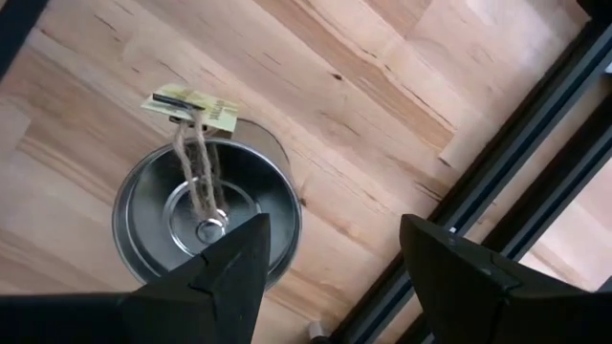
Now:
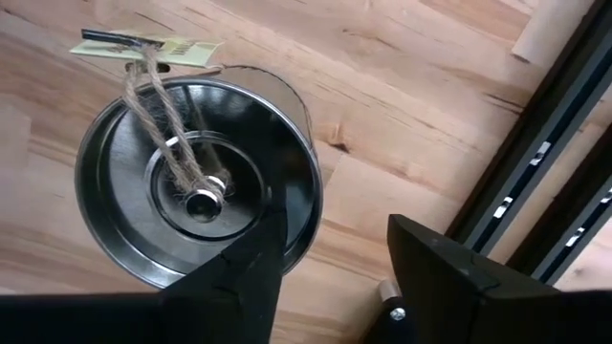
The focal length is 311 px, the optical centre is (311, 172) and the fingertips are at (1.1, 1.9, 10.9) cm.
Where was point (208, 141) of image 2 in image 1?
[219, 182]
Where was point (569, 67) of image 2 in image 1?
[474, 176]
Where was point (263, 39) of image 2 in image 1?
[258, 105]
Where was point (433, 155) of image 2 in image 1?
[371, 221]
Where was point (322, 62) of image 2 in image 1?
[300, 133]
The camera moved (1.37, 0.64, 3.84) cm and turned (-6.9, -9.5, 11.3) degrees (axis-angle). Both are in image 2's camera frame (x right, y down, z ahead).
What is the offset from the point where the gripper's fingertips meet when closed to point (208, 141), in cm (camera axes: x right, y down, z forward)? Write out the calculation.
In image 1: (219, 182)
Lens distortion: small
With the camera's turn undone = (219, 182) rotated by (6.9, 9.5, -11.3) degrees = (273, 157)
Disparity in x = 273 − 208 = 65 px
Pixels from centre = 273 − 311 = -38 px
Depth = (focal length × move right − pixels from centre × move ahead) / disparity = (311 × 1.37 − (-38) × 3.84) / 65 = (426.07 − (-145.92)) / 65 = 571.99 / 65 = 8.8 cm
Right of the camera = (x − centre x) × depth / focal length = (208 − 311) × 8.8 / 311 = -2.9 cm
Down from the camera = (y − centre y) × depth / focal length = (141 − 172) × 8.8 / 311 = -0.9 cm
Offset = (right, down, depth) − fingertips = (-2.9, -0.9, 8.8) − (1.1, 1.9, 10.9) = (-4.0, -2.8, -2.1) cm
Between the fingers? no
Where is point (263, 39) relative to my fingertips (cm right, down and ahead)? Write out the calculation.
In image 1: (258, 105)
Lens distortion: small
With the camera's turn undone = (258, 105) rotated by (6.9, 9.5, -11.3) degrees = (293, 73)
Disparity in y = 73 − 39 = 34 px
Pixels from centre = 73 − 172 = -99 px
Depth = (focal length × move down − pixels from centre × move ahead) / disparity = (311 × 0.64 − (-99) × 3.84) / 34 = (199.04 − (-380.16)) / 34 = 579.2 / 34 = 17.0 cm
Right of the camera = (x − centre x) × depth / focal length = (263 − 311) × 17.0 / 311 = -2.6 cm
Down from the camera = (y − centre y) × depth / focal length = (39 − 172) × 17.0 / 311 = -7.3 cm
Offset = (right, down, depth) − fingertips = (-2.6, -7.3, 17.0) − (1.1, 1.9, 10.9) = (-3.7, -9.2, 6.1) cm
Between the fingers? no
